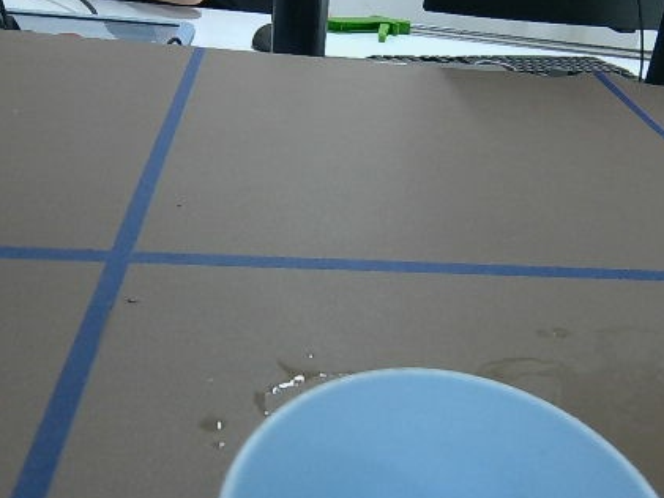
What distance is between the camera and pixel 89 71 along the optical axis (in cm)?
59.7

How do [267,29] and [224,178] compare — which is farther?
[267,29]

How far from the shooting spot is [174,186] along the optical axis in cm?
42.2

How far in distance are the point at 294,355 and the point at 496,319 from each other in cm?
9.7

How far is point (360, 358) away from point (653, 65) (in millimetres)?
680

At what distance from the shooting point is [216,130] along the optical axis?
50.8 cm

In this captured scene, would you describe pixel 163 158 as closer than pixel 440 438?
No

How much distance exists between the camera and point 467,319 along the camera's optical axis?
327 mm

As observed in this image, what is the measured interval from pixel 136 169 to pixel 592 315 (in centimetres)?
27.1

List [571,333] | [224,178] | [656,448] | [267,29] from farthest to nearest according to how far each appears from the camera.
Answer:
[267,29], [224,178], [571,333], [656,448]

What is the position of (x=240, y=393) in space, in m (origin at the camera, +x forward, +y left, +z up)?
(0.271, 0.033, -0.053)

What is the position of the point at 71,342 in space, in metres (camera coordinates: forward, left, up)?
(0.289, 0.100, -0.036)

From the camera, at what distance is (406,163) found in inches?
19.18

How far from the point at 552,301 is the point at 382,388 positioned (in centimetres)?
18.9

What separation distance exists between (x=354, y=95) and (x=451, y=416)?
1.515 feet

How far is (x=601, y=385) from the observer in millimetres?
291

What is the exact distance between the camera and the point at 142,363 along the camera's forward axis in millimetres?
282

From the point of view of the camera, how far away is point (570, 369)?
299mm

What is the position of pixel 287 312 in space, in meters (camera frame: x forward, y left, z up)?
(0.319, 0.019, -0.028)

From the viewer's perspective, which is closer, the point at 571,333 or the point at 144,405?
the point at 144,405

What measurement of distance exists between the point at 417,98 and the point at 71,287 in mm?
380

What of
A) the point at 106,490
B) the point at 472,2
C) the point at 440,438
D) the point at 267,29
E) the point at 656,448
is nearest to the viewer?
the point at 440,438

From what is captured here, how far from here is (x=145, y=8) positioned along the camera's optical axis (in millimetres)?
1245
